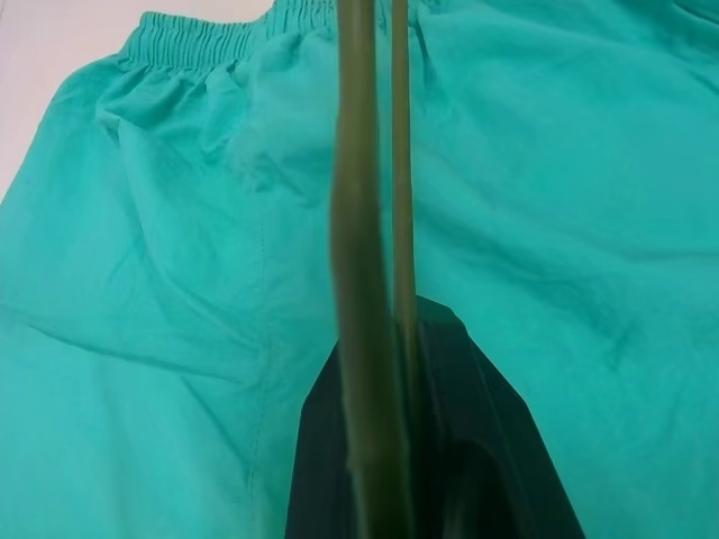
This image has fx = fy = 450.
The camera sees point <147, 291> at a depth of 16.3 centimetres.
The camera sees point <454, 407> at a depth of 6.2 centimetres.
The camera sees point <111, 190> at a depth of 18.6 centimetres.
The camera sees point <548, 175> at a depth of 14.6 centimetres.
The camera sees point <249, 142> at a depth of 16.9 centimetres.
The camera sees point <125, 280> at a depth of 16.8 centimetres.
